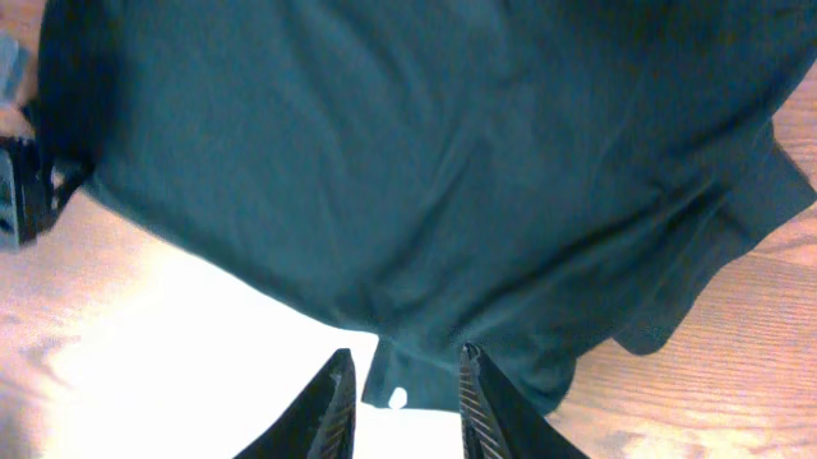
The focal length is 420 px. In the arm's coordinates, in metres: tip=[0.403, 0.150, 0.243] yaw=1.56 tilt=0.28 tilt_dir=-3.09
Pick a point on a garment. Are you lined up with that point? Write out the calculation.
Garment: pixel (483, 172)
Going straight down, the gripper lands at: (411, 225)
Error right in the picture ≈ 0.057 m
Error up in the picture ≈ 0.044 m
Picture right, in the arm's axes = (cos(yaw), sin(yaw)) = (cos(1.56), sin(1.56)) = (0.011, 1.000)
Picture up, in the arm's axes = (-sin(yaw), cos(yaw)) = (-1.000, 0.011)
Move = error right × picture right + error up × picture up = 0.057 × (0.011, 1.000) + 0.044 × (-1.000, 0.011) = (-0.043, 0.057) m
Target = tip + move = (0.403, 0.150) + (-0.043, 0.057) = (0.360, 0.207) m
Length of the move = √((-0.043)² + 0.057²) = 0.071 m
Lined up (within 0.02 m)? 0.071 ≥ 0.02, so no
